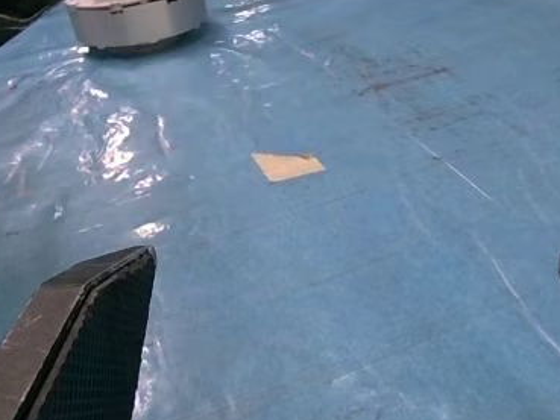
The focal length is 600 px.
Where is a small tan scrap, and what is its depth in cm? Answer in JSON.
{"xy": [286, 166], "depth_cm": 25.5}
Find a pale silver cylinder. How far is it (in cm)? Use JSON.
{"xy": [134, 6], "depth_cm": 36.1}
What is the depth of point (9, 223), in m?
0.245
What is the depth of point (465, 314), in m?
0.175
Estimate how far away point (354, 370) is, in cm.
16.4
